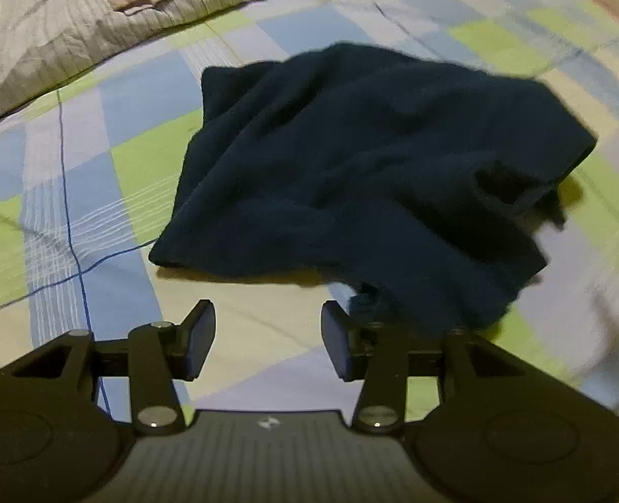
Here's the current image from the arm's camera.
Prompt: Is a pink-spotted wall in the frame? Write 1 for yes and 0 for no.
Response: 0

Prompt: Do you have the checked bedspread in sight? Write 1 for yes and 0 for no.
Response: 1

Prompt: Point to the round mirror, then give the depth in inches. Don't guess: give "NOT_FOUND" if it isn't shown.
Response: NOT_FOUND

